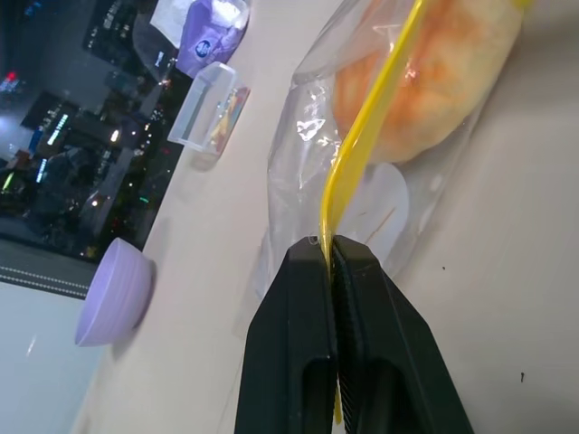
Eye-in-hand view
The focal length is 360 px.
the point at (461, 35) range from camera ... 129 mm.
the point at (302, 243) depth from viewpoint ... 88 mm.
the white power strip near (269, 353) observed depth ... Can't see any white power strip.
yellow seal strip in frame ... Yes.
